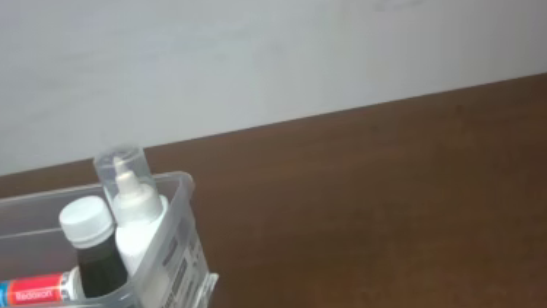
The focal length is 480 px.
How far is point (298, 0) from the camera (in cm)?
54.6
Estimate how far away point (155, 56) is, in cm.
60.4
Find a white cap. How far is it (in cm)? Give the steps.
Location: (85, 218)
Edge pixels: (64, 233), (108, 211)
Span in pixels = √((108 − 64)² + (233 − 211)²) = 49 px
True span ≈ 2.9 cm
Distance = focal length × true span / span in pixels = 480 × 2.9 / 49 = 28.4 cm
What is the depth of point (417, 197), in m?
0.403
